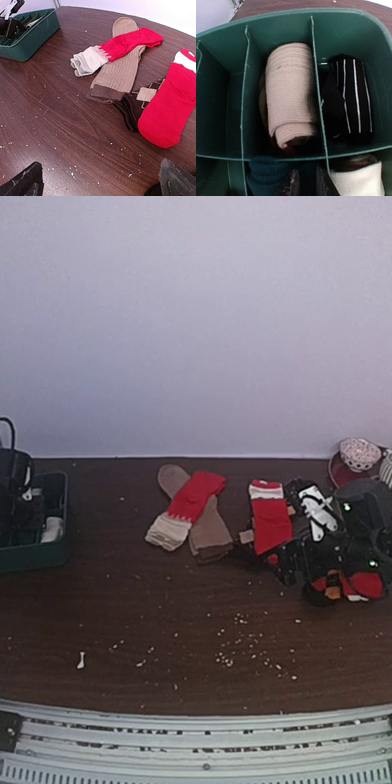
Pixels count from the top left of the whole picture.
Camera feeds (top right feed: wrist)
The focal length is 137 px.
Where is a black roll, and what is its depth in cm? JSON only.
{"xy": [350, 98], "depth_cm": 12.9}
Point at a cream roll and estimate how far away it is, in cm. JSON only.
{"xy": [291, 94], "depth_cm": 10.3}
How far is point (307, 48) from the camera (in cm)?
12.6
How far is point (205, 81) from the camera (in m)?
0.121
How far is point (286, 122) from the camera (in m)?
0.094
